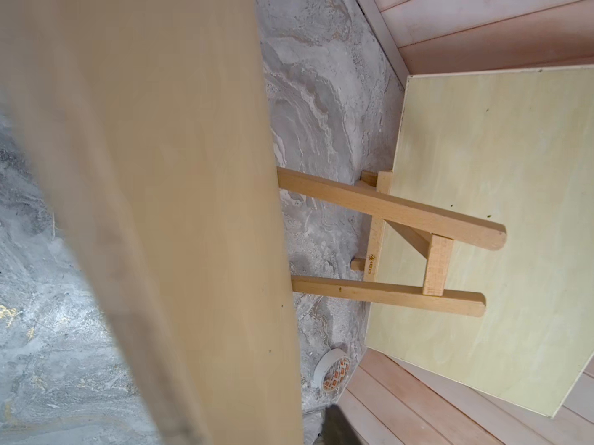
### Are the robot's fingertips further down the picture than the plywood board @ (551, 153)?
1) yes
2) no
1

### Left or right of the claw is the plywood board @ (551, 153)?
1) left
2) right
2

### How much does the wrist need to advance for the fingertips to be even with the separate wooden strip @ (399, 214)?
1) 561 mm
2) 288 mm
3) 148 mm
3

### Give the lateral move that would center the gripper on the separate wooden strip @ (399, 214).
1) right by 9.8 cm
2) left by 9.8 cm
1

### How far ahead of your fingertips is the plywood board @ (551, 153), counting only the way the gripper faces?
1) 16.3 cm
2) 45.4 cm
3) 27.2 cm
3

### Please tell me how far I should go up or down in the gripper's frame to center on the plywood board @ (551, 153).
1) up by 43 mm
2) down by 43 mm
1

